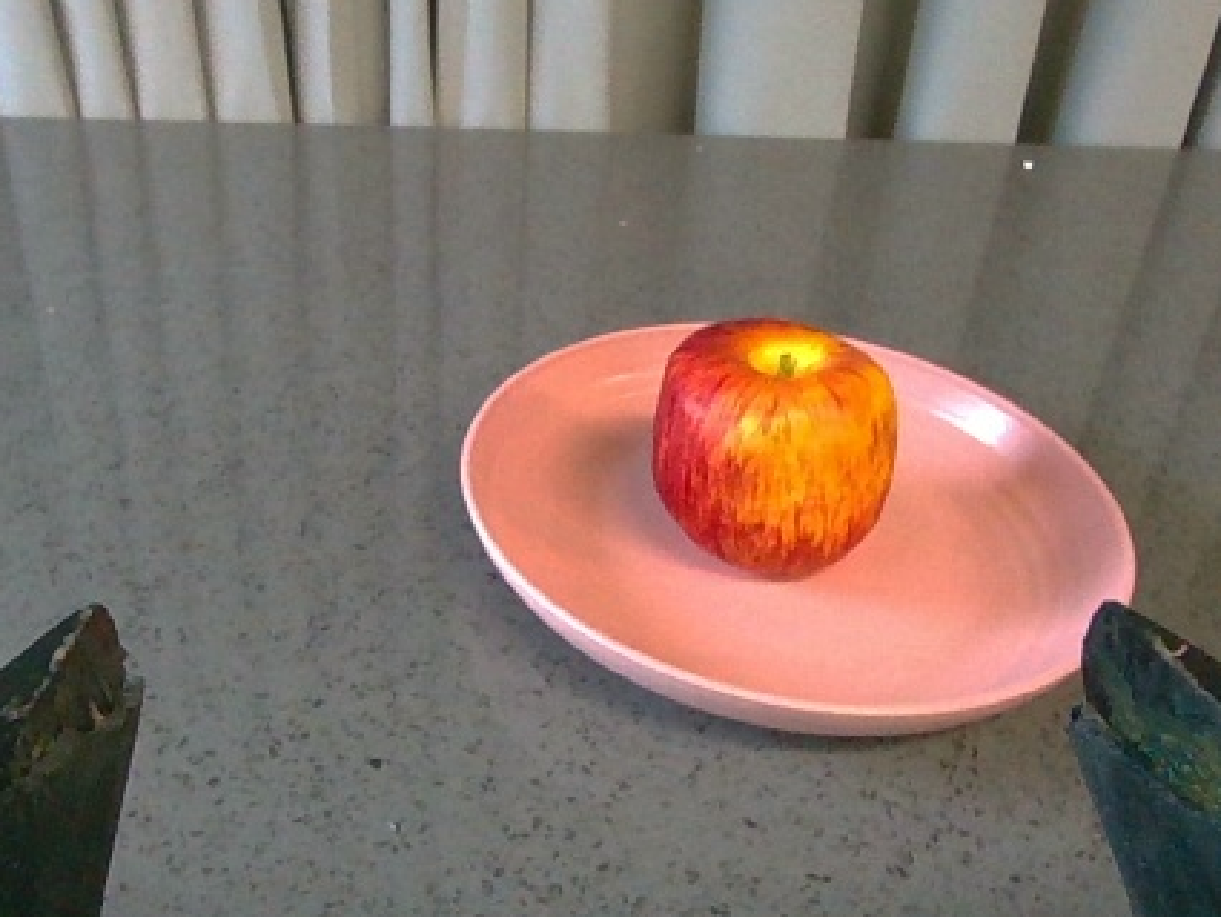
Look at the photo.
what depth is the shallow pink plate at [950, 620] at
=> 32.5 cm
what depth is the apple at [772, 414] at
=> 30.8 cm
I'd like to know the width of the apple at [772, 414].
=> 6.6 cm
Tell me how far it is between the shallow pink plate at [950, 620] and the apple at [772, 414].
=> 8.3 cm
